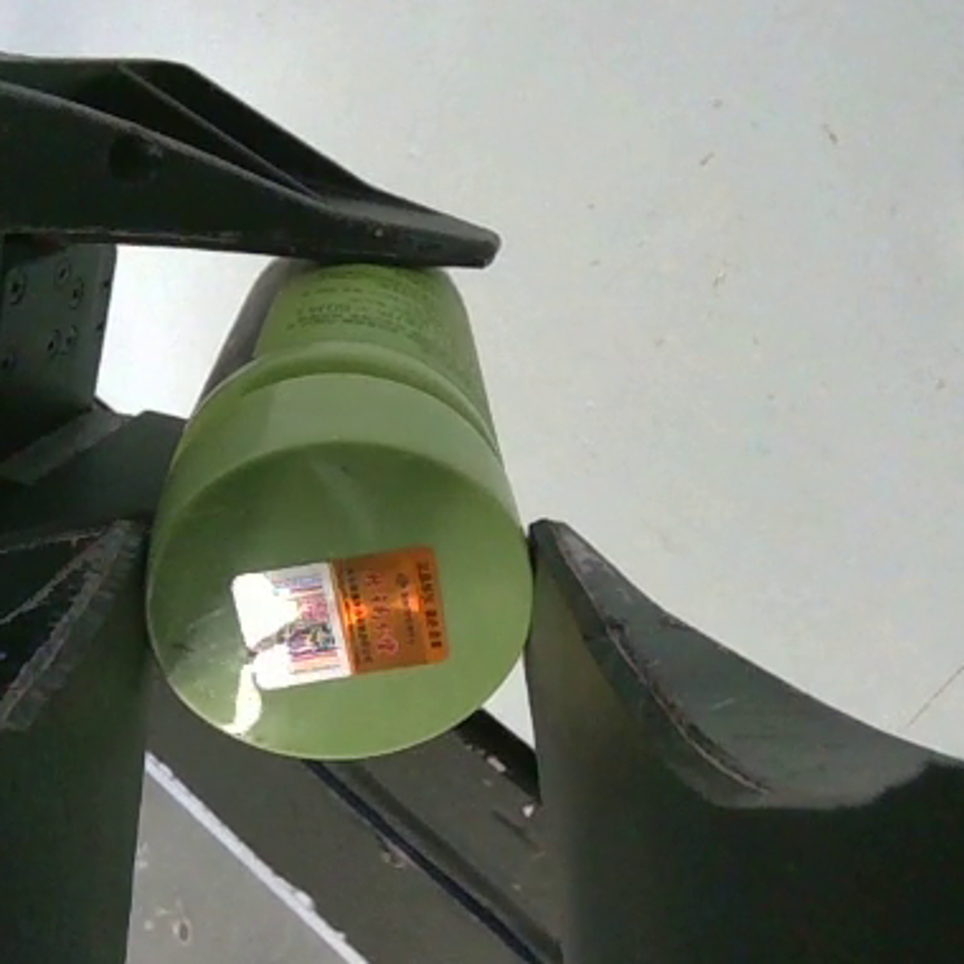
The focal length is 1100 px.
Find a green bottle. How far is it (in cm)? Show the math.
Pixel: (338, 554)
Edge pixels: (158, 512), (516, 512)
Size in the image = 516 − 158 = 358 px
Real size ≈ 4.2 cm
Depth = focal length × real size / size in the image = 1100 × 4.2 / 358 = 12.9 cm
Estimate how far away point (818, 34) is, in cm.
33.7
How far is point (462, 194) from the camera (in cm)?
40.5
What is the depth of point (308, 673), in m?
0.134
